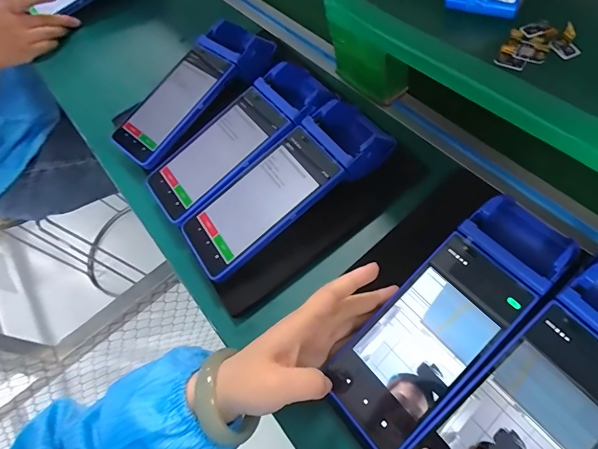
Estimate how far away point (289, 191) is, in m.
0.355
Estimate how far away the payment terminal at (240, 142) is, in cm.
42.9
